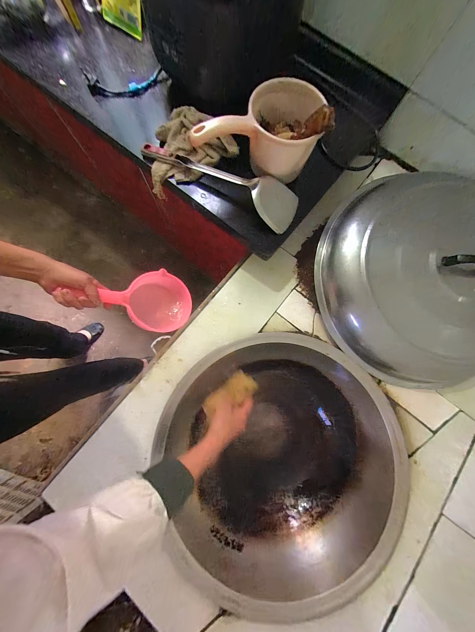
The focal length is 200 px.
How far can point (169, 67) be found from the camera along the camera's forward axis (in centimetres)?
47.0

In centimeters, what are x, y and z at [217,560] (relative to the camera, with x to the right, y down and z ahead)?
(-4.3, 52.0, 42.6)

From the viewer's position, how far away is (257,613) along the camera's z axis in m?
0.390

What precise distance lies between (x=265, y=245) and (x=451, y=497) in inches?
26.86

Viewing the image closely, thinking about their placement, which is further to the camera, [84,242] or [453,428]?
[84,242]

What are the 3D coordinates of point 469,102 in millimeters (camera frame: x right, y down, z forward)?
(518, -478, 448)

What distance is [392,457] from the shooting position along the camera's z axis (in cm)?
45.6

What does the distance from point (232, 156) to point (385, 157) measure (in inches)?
18.66

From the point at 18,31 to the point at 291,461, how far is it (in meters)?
1.335

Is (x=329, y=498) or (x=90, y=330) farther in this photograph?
(x=90, y=330)

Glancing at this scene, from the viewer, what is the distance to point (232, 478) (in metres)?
0.561

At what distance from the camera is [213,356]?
1.559 feet

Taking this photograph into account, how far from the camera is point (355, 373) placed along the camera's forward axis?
475 mm

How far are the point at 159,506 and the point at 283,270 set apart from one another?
52.8cm

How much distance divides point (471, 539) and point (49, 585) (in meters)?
0.665

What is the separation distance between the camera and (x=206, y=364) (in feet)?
1.551

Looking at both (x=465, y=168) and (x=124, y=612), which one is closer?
(x=465, y=168)

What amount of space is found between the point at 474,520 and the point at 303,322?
0.490m

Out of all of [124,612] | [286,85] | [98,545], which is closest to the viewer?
[98,545]

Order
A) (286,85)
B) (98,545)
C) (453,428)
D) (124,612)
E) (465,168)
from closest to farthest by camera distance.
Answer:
1. (98,545)
2. (286,85)
3. (453,428)
4. (465,168)
5. (124,612)

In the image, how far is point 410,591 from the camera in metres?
0.392

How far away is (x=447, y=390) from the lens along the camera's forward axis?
47.9cm

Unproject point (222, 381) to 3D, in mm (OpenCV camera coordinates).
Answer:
(-41, 175, 535)
